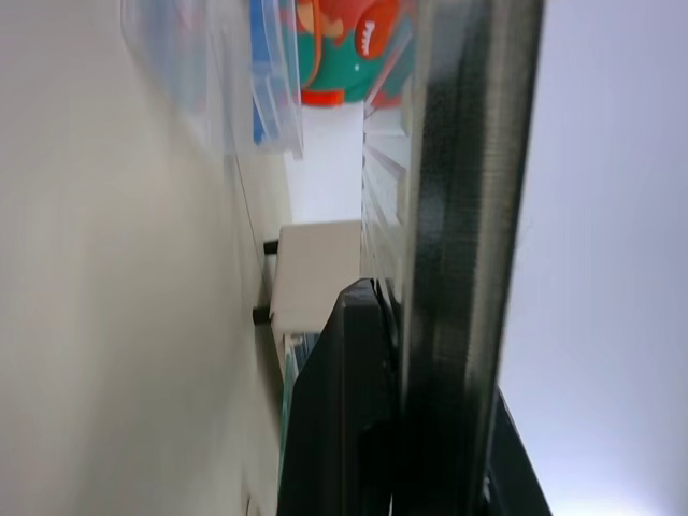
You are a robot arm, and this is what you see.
Next: the surface at (x=646, y=158) or the surface at (x=376, y=348), which is closer to the camera? Answer in JSON.
Answer: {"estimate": "surface at (x=376, y=348)"}
If you measured straight from the surface at (x=646, y=158) to the surface at (x=380, y=359) with a ruler, what would you get (cm)? Answer in JSON.
Answer: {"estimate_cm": 86.1}
What depth does the camera see the surface at (x=380, y=359) at (cm)? Answer in JSON.
Answer: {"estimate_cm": 6.2}
